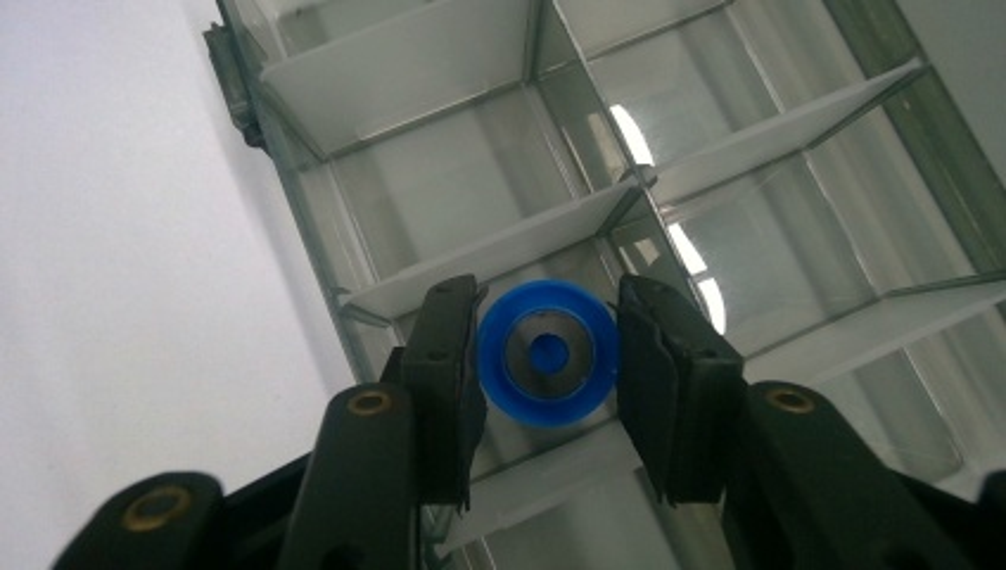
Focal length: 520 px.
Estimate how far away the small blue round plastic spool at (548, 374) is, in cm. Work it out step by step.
Real span: about 2.6 cm
Edges: (548, 281), (548, 426)
Apparent span = 426 - 281 = 145 px
Depth = focal length * real span / apparent span = 520 * 2.6 / 145 = 9.3 cm
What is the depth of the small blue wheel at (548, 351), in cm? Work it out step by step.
Real span: about 2.6 cm
Edges: (548, 281), (548, 426)
Apparent span = 426 - 281 = 145 px
Depth = focal length * real span / apparent span = 520 * 2.6 / 145 = 9.3 cm
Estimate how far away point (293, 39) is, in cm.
14.7
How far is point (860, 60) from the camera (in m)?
0.115
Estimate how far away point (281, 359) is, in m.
0.135
